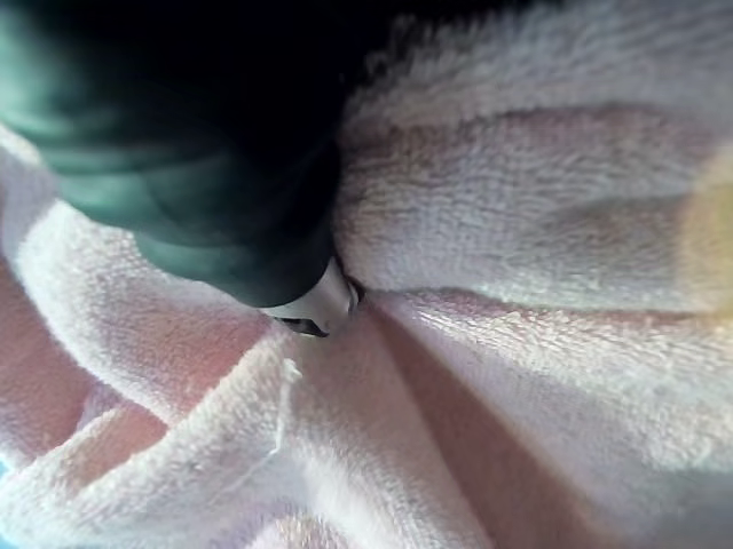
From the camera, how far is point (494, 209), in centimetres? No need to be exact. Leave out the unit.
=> 8
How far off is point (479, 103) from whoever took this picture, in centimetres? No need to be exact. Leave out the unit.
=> 7
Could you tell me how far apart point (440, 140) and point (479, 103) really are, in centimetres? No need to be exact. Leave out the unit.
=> 1
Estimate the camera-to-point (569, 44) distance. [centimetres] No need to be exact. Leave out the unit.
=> 6
